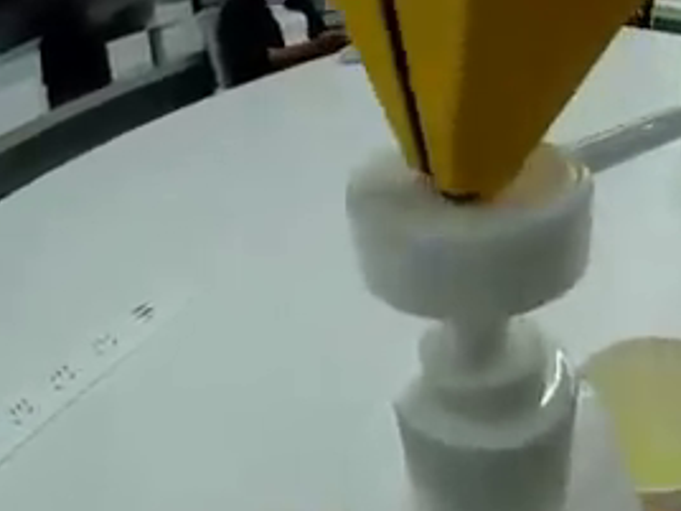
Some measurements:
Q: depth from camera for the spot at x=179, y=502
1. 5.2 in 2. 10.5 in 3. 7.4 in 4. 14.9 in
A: 2
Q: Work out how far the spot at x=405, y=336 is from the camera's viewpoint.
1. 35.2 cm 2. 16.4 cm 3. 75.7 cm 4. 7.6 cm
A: 1
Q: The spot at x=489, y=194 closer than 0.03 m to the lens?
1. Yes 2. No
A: 2
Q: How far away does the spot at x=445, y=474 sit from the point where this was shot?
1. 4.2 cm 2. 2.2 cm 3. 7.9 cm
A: 3
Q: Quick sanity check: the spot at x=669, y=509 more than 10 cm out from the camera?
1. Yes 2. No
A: 1
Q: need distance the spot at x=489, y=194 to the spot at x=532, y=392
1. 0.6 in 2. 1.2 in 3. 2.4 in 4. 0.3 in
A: 2
